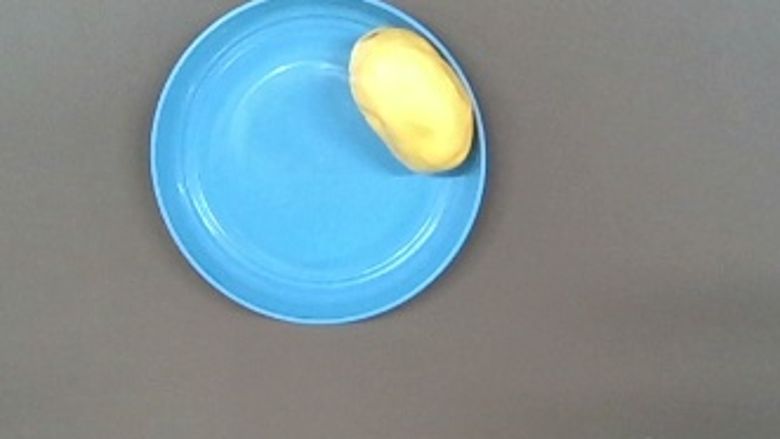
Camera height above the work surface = 56.2 centimetres.
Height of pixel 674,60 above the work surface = 0.0 centimetres.
